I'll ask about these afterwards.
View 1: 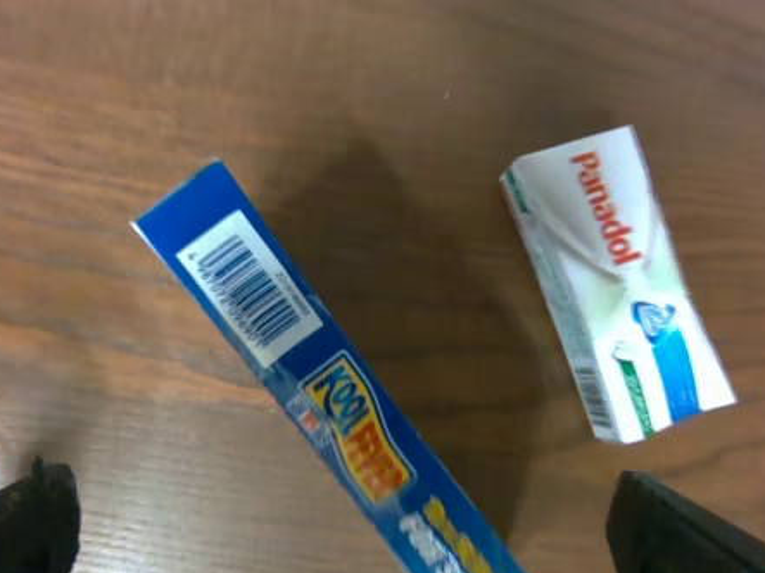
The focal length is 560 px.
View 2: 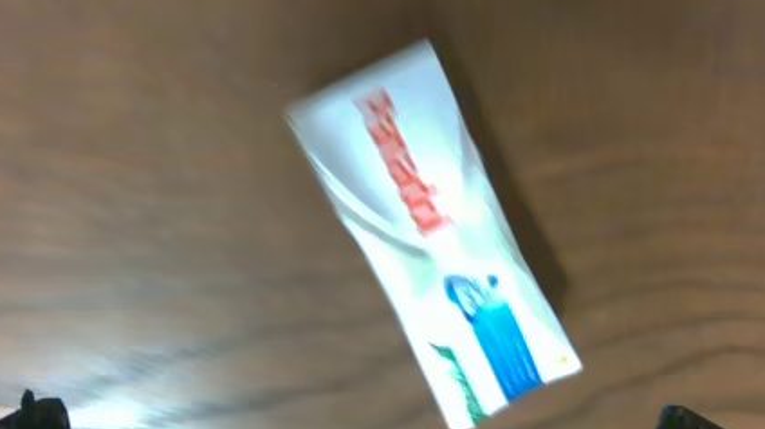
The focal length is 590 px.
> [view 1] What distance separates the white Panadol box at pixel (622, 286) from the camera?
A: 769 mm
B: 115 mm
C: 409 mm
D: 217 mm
D
